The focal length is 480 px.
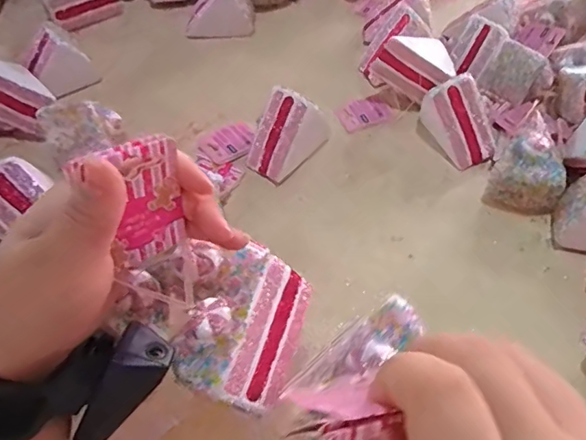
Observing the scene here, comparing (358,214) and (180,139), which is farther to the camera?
(180,139)

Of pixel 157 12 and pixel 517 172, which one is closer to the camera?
pixel 517 172

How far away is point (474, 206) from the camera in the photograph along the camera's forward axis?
0.47 metres

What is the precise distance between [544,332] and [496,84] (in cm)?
30.1

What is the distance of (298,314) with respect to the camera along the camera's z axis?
1.023ft

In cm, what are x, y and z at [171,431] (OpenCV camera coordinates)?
(-9.1, 16.1, 37.9)

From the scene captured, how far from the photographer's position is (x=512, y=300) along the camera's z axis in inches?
16.02

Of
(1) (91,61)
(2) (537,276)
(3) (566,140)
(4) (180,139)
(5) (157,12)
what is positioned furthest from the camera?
(5) (157,12)

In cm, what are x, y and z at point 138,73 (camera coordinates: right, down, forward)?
(-18.9, -18.3, 64.9)

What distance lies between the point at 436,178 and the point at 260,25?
355 millimetres

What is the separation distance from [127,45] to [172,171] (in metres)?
0.50

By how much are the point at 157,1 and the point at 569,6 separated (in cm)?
54.9

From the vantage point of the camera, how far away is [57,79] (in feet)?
2.00

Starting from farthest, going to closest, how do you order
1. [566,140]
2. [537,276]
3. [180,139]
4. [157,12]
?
[157,12] > [180,139] > [566,140] > [537,276]

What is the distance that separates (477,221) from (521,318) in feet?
0.35

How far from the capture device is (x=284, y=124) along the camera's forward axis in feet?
1.65

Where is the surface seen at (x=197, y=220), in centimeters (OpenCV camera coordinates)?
(-4.7, 0.0, 25.6)

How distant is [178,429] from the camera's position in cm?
37.9

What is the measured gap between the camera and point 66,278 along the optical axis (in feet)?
0.71

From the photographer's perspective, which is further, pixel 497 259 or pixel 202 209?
pixel 497 259

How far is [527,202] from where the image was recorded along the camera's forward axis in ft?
1.47

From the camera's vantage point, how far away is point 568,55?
1.754ft

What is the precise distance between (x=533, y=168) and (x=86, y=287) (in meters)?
0.38
